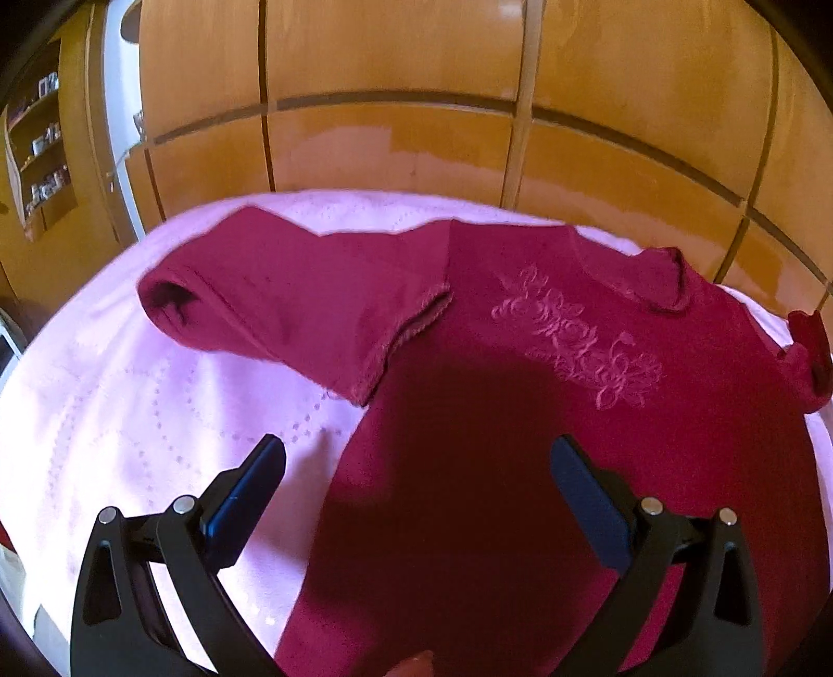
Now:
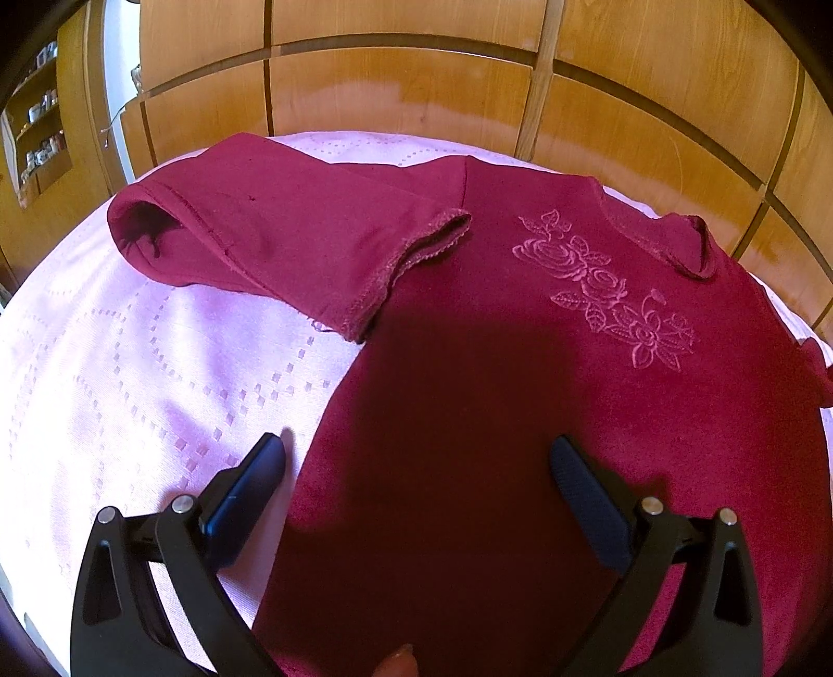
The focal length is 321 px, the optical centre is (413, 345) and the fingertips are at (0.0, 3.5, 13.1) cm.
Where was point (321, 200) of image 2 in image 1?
[325, 281]
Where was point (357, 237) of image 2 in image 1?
[358, 316]
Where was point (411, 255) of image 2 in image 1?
[402, 333]
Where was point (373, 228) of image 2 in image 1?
[371, 307]
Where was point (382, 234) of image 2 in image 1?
[378, 313]
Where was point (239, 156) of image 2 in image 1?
[252, 237]
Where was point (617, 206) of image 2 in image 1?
[594, 251]
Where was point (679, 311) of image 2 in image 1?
[648, 349]
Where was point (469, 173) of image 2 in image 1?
[453, 239]
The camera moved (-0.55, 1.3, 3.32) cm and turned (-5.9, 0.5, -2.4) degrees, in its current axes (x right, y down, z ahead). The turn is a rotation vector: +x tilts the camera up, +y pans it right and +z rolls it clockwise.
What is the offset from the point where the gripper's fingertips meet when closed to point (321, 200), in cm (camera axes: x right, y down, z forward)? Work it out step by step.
Same point in image 1: (325, 281)
Lens distortion: too large to triangulate
Estimated depth ≈ 14.5 cm
Right of the camera ≈ -4.7 cm
Down from the camera ≈ -7.3 cm
Offset = (right, down, depth) − fingertips = (-4.7, -7.3, 14.5) − (0.0, 3.5, 13.1) = (-4.7, -10.8, 1.4) cm
Between the fingers? no
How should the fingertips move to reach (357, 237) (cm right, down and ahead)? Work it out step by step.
Same point in image 1: (358, 316)
Lens distortion: too large to triangulate
Estimated depth ≈ 13.6 cm
Right of the camera ≈ -2.5 cm
Down from the camera ≈ -4.8 cm
Offset = (right, down, depth) − fingertips = (-2.5, -4.8, 13.6) − (0.0, 3.5, 13.1) = (-2.5, -8.3, 0.5) cm
Between the fingers? no
